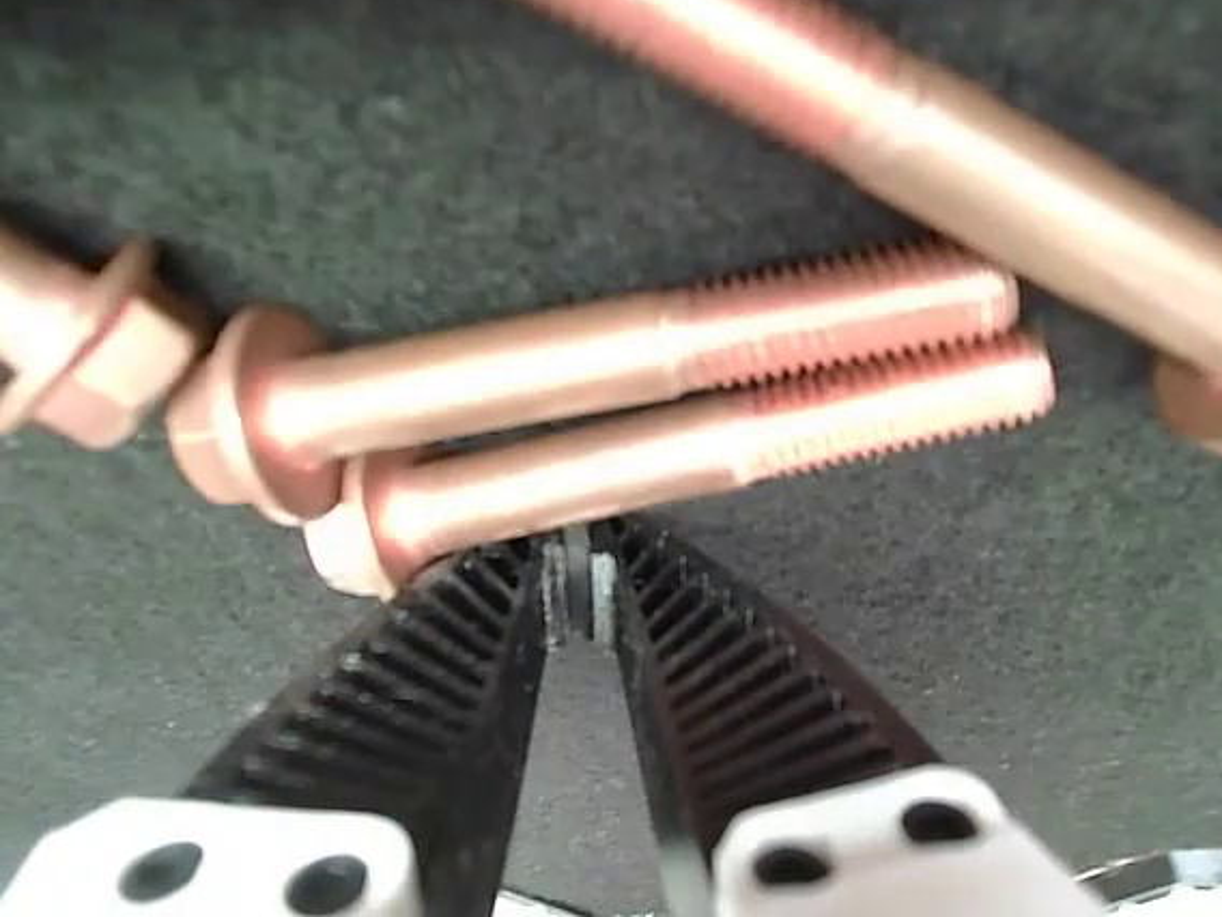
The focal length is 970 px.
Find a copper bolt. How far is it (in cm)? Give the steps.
Position in the image: (409, 513)
Opposite edges: (309, 544), (1040, 344)
Span in the image = √((1040 - 309)² + (544 - 344)²) = 758 px
Actual span ≈ 8.6 cm
Distance from the camera = focal length · actual span / span in the image = 970 · 8.6 / 758 = 11.0 cm
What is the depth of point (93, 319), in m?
0.10
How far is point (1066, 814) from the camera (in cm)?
19.8
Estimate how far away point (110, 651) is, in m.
0.16
